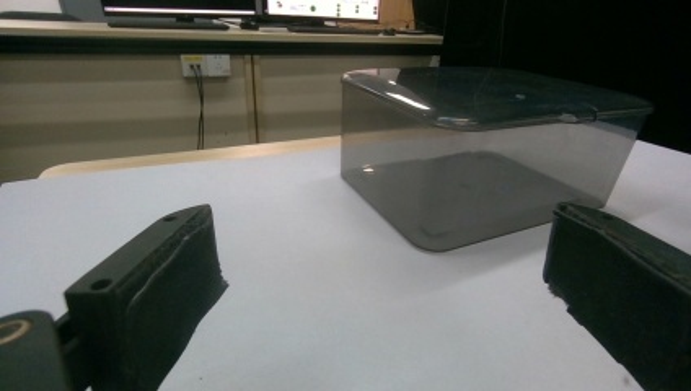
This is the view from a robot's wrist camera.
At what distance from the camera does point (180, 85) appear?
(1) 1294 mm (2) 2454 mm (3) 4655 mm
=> (1) 1294 mm
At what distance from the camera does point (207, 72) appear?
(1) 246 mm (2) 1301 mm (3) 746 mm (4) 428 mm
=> (2) 1301 mm
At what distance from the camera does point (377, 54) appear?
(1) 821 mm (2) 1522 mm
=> (2) 1522 mm
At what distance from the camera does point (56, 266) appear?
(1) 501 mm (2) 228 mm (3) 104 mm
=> (2) 228 mm
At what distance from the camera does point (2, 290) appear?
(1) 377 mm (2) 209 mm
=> (2) 209 mm
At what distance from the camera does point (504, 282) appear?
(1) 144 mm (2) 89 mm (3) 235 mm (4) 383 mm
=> (3) 235 mm
